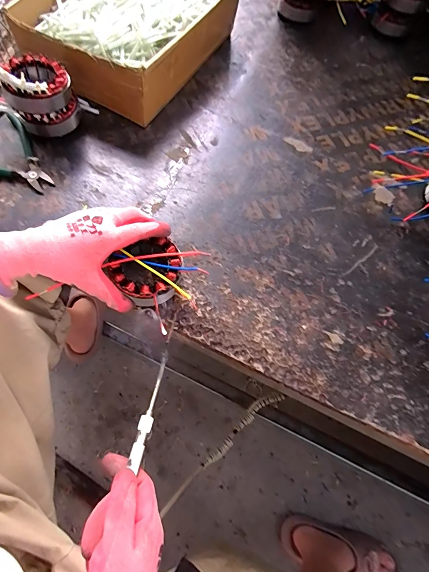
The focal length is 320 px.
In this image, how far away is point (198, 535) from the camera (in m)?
0.75

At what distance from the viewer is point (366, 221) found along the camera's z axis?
1.579 ft

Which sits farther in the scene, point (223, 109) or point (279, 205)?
point (223, 109)

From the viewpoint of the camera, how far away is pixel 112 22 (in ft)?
1.50

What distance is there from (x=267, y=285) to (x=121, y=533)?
0.29 metres

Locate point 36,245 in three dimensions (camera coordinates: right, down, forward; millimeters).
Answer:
(-176, -40, 303)

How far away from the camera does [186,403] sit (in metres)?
0.87

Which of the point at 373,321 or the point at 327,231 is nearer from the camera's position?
the point at 373,321

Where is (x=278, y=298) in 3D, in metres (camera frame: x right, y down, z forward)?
(0.078, 0.015, 0.416)

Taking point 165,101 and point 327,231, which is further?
point 165,101

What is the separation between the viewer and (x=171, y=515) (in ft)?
2.38

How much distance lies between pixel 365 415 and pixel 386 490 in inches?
25.52

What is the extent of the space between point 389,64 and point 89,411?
1.04 meters

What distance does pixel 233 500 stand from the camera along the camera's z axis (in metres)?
0.77

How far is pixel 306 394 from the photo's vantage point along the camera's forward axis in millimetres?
374

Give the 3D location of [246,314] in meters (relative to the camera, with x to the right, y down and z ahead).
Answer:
(0.037, 0.034, 0.401)

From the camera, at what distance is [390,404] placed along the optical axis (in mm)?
381

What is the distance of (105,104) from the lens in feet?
1.58

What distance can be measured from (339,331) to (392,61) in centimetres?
57.1

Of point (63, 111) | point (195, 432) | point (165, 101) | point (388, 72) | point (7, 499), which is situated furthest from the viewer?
point (195, 432)

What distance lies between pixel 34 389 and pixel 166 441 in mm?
472

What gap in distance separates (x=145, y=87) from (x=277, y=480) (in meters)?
0.87

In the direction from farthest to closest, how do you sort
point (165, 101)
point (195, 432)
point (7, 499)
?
point (195, 432) → point (165, 101) → point (7, 499)
